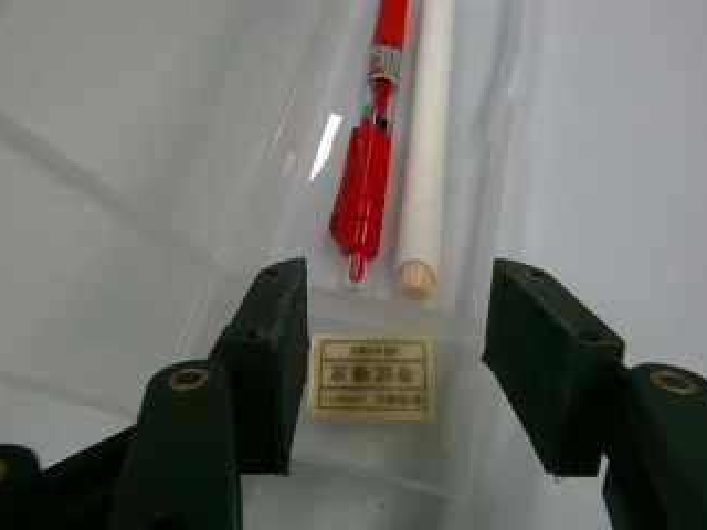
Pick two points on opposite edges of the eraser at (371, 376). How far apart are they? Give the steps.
Real size ≈ 2.1 cm
Edges: (370, 418), (372, 336)
Apparent size = sqrt((372 - 370)^2 + (418 - 336)^2) = 82 px
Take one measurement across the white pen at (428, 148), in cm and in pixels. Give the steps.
Real size ≈ 1.2 cm
Edges: (410, 147), (445, 150)
Apparent size = sqrt((445 - 410)^2 + (150 - 147)^2) = 35 px
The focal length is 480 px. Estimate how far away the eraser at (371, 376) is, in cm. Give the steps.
Distance from the camera = focal length * real size / apparent size = 480 * 2.1 / 82 = 12.3 cm
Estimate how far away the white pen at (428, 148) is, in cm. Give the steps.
Distance from the camera = focal length * real size / apparent size = 480 * 1.2 / 35 = 16.5 cm
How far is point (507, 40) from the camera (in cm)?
18.7
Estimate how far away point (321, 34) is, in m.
0.19
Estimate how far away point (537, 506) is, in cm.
12.0
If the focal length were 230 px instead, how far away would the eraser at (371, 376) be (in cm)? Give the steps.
Distance from the camera = focal length * real size / apparent size = 230 * 2.1 / 82 = 5.9 cm
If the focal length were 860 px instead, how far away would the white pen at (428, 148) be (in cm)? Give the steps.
Distance from the camera = focal length * real size / apparent size = 860 * 1.2 / 35 = 29.5 cm
